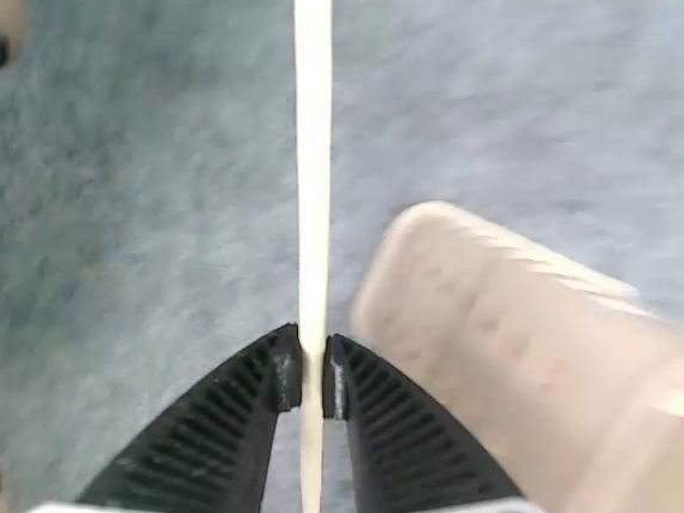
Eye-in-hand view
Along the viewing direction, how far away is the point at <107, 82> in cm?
approx. 22.2 centimetres

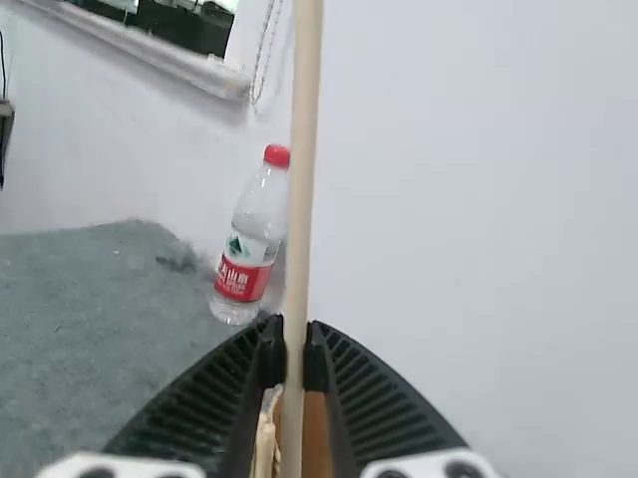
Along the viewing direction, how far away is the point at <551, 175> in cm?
approx. 41.0 centimetres

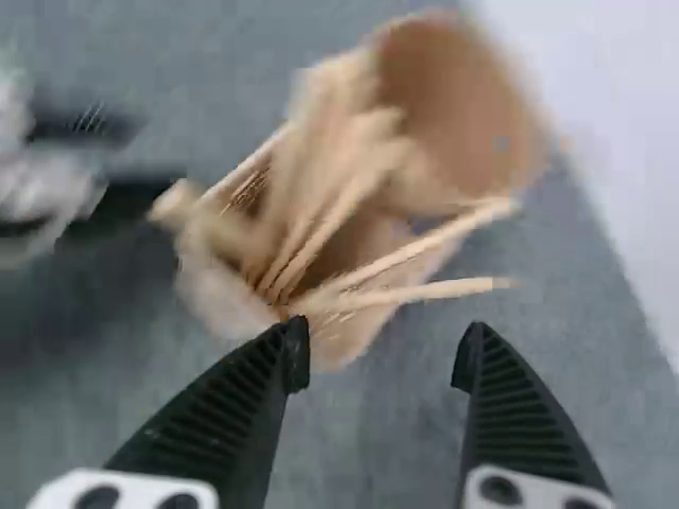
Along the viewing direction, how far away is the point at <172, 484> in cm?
approx. 7.3 centimetres

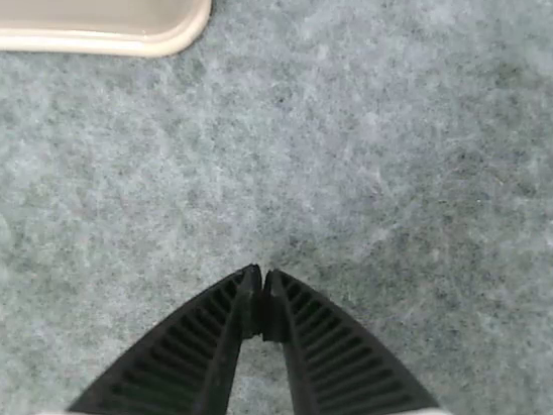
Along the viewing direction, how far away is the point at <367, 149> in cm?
approx. 14.7 centimetres

